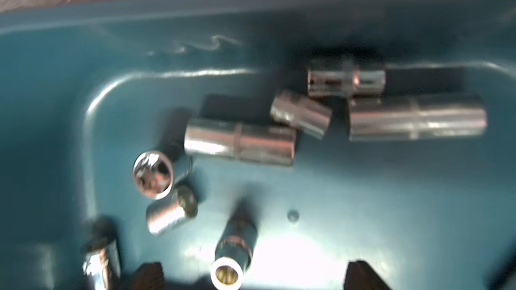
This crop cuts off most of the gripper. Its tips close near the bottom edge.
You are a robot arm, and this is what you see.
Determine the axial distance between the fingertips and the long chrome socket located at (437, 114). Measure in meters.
0.038 meters
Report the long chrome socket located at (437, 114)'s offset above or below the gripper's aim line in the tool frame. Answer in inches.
up 1.4 inches
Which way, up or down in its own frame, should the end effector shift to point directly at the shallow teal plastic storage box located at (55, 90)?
up
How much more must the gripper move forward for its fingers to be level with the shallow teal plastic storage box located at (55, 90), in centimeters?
5.8 centimeters
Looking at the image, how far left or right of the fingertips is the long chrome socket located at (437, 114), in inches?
right 2.7 inches
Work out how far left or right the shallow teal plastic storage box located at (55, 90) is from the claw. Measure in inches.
left 3.4 inches
